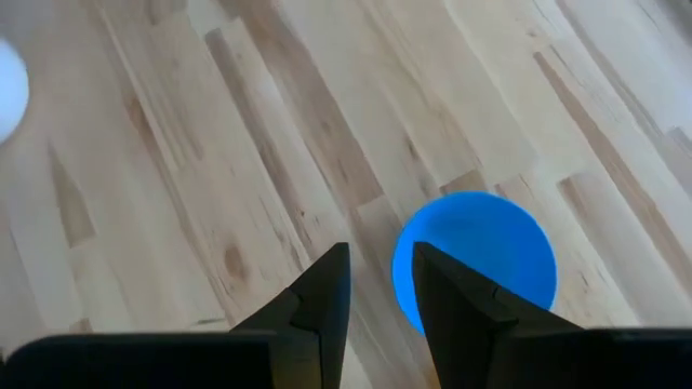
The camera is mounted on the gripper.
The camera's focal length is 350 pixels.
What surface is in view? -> A light wooden surface with strips of varied grain
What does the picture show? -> A black gripper is held over a wooden surface with a round blue bowl beneath one finger and part of a pale, rounded object at the left edge.
Give me the range from the camera to the point at (486, 279). -> 80 millimeters
Which lies at the greater depth: the point at (481, 259) or the point at (56, 130)? -> The point at (56, 130)
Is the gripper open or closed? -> The gripper is open, with a gap between its two fingers.
Between the point at (100, 128) and the point at (667, 81), which is further from where the shot was taken? -> The point at (100, 128)
